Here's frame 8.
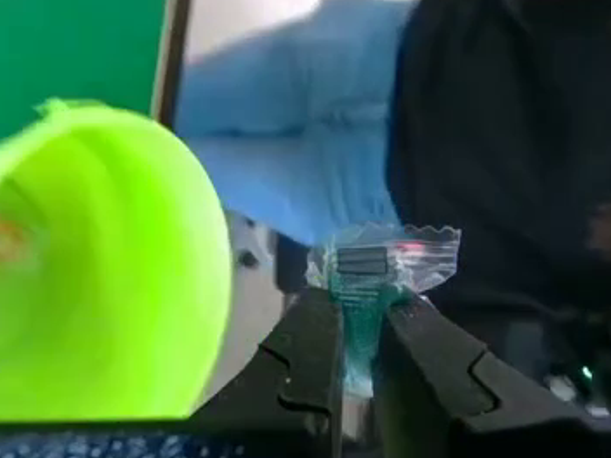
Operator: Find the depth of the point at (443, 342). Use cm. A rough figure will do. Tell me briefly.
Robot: Close to 8 cm.
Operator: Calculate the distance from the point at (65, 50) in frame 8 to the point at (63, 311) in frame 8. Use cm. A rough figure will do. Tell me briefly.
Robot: Estimated: 15 cm.
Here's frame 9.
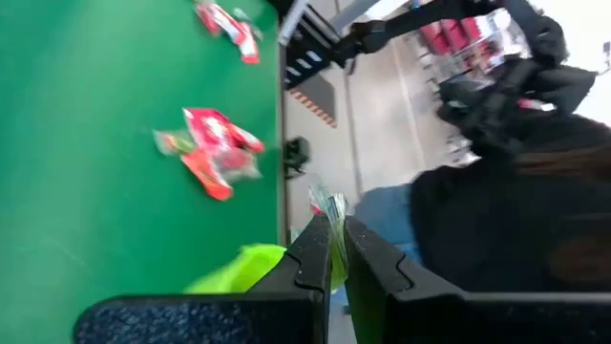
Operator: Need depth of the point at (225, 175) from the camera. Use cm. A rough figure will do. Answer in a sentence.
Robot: It's about 46 cm away.
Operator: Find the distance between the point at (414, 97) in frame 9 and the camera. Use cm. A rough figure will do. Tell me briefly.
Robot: Maybe 474 cm.
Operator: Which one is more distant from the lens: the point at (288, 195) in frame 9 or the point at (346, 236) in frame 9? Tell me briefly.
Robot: Farther: the point at (288, 195) in frame 9
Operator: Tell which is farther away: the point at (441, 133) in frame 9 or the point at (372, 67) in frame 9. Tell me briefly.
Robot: the point at (441, 133) in frame 9
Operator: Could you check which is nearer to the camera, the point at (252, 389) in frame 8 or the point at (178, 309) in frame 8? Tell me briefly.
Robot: The point at (252, 389) in frame 8, I think.
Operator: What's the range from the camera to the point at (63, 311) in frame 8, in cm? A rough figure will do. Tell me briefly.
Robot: Roughly 32 cm from the viewpoint.
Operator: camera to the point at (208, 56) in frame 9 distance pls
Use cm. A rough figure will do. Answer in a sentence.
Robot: I'd estimate 53 cm.
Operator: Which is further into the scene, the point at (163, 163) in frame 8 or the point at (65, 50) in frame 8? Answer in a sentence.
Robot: The point at (65, 50) in frame 8 is further away.
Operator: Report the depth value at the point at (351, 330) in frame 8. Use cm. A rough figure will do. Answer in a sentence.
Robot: I'd say 9 cm.
